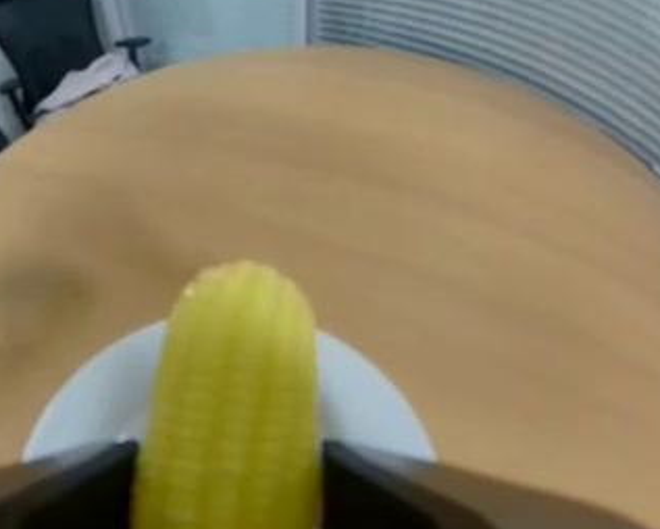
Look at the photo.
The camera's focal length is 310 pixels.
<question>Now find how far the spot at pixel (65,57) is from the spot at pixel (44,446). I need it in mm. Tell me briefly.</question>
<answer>Somewhere around 1693 millimeters.</answer>
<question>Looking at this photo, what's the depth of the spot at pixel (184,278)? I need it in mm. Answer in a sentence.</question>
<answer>I'd estimate 148 millimeters.</answer>
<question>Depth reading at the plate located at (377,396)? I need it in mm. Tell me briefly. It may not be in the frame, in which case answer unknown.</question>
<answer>118 millimeters or so.</answer>
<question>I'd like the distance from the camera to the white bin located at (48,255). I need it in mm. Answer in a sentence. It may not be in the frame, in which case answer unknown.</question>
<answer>unknown</answer>
